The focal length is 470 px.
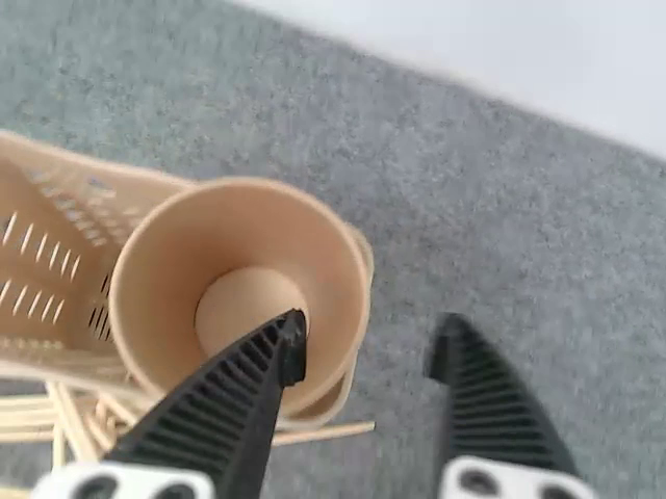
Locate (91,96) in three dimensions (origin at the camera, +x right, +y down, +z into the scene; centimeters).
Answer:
(-17.7, -10.8, 33.1)

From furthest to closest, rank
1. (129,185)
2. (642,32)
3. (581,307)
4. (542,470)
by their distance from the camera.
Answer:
(581,307) → (642,32) → (129,185) → (542,470)

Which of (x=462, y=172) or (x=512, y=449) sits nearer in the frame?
(x=512, y=449)

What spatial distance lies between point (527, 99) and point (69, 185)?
1.196 feet

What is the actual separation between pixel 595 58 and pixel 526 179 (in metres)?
0.101

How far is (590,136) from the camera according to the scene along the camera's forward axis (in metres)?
0.424

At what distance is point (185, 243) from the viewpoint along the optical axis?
0.168 m

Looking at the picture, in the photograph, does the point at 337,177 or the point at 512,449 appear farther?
the point at 337,177

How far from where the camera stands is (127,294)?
0.143 m

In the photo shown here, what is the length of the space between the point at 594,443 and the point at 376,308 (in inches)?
7.49

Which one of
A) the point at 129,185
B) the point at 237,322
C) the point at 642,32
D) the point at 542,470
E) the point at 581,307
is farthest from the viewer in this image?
the point at 581,307

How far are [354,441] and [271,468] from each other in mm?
55

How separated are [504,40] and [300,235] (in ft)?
0.916

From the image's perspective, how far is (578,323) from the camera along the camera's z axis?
0.370 metres

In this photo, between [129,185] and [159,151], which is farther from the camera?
[159,151]

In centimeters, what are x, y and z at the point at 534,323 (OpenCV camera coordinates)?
(14.7, 5.7, 36.1)

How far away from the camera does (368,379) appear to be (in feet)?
1.052

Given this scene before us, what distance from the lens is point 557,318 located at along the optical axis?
36.7 centimetres

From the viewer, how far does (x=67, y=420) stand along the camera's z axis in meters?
0.266

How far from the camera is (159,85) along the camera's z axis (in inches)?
13.58

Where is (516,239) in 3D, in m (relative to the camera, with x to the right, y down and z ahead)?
(0.139, -0.008, 0.378)

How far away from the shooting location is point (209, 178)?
335 mm
